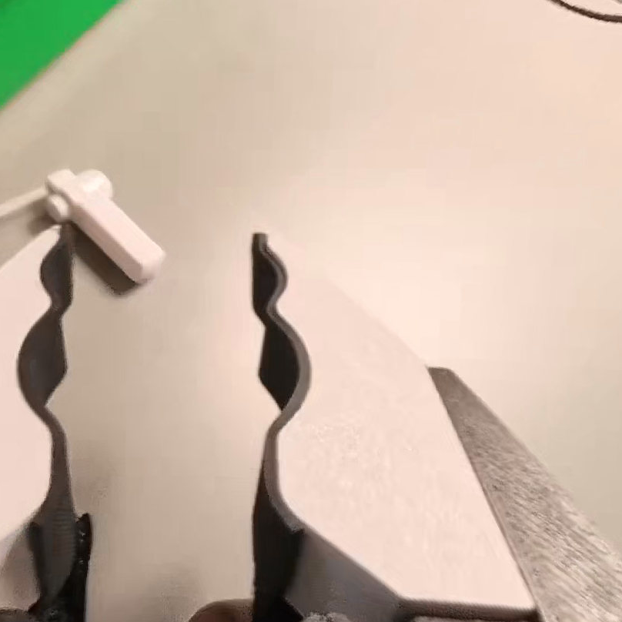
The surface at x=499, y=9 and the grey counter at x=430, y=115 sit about 12 cm from each other.
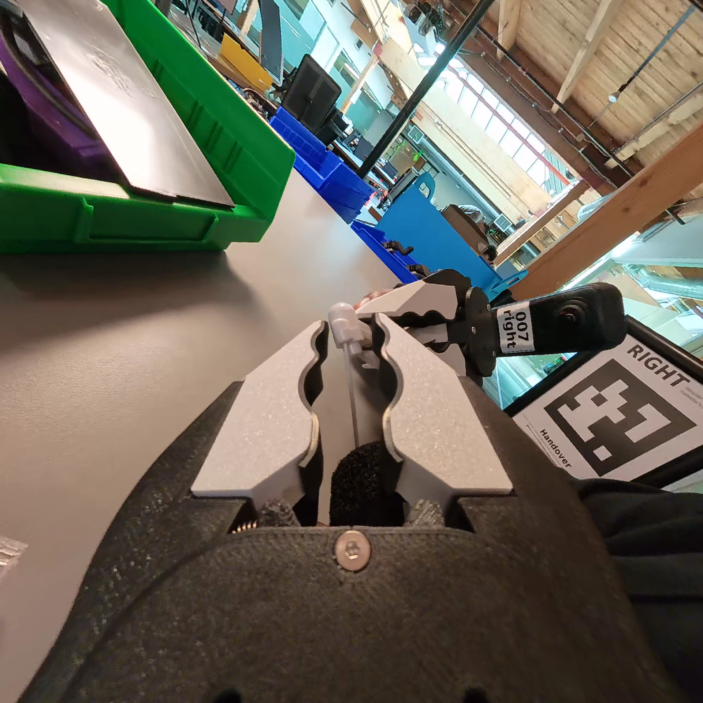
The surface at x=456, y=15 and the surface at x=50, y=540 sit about 681 cm from each other.
